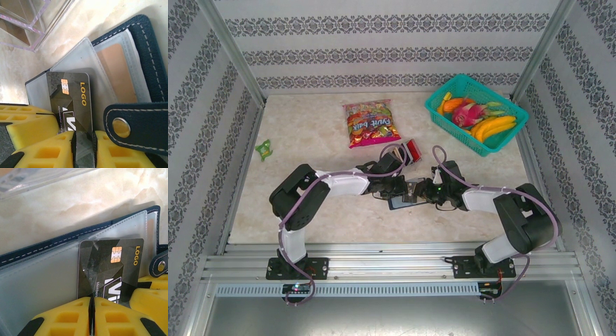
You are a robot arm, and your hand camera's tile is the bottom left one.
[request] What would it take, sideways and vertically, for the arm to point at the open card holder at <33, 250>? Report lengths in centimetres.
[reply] 3.2 left and 4.0 up
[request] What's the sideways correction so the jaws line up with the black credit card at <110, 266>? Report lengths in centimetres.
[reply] 1.3 right
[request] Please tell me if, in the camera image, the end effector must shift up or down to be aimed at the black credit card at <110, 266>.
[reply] up
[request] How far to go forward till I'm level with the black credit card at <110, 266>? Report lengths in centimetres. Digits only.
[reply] 1.4
